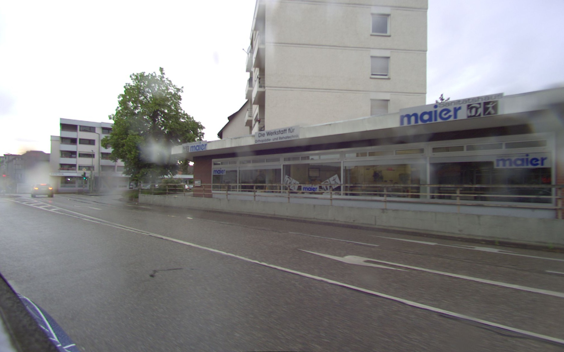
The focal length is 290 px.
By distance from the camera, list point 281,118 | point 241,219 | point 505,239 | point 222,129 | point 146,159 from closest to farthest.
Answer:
1. point 505,239
2. point 241,219
3. point 281,118
4. point 146,159
5. point 222,129

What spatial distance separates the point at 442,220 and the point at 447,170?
3.78 meters

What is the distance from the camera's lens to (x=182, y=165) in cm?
3713

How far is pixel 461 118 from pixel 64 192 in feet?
240

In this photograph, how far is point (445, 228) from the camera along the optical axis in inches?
371

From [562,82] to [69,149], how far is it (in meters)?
75.3

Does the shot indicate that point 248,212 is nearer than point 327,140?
No

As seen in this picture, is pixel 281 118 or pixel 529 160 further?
pixel 281 118

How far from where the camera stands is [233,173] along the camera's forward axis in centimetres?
2336

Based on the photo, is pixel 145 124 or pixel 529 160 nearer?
pixel 529 160

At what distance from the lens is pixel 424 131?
445 inches

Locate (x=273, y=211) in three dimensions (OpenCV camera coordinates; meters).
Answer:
(-0.21, 1.75, 14.49)

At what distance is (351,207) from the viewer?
38.5 feet

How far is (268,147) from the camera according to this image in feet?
54.7

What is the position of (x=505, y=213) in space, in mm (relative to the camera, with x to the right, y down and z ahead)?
(7650, 1277, 9842)

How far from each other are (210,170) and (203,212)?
14.4 feet

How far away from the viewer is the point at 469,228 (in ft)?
29.5

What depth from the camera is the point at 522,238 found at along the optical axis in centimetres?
817

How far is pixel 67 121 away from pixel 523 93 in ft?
247

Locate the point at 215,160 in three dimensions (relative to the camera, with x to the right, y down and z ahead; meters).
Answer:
(-4.37, -0.96, 20.60)

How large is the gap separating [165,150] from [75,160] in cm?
4785

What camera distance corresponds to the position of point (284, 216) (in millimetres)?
14061

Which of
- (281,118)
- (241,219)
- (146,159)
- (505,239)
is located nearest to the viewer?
(505,239)
